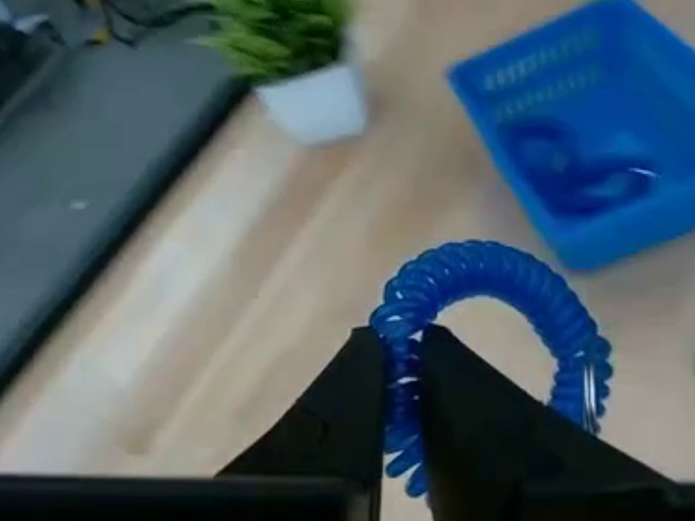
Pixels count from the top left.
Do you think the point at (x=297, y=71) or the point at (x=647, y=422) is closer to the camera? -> The point at (x=647, y=422).
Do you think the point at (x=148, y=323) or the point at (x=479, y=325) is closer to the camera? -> The point at (x=479, y=325).
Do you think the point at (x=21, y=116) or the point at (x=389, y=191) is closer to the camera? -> The point at (x=389, y=191).
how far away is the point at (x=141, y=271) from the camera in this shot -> 48.9 cm.
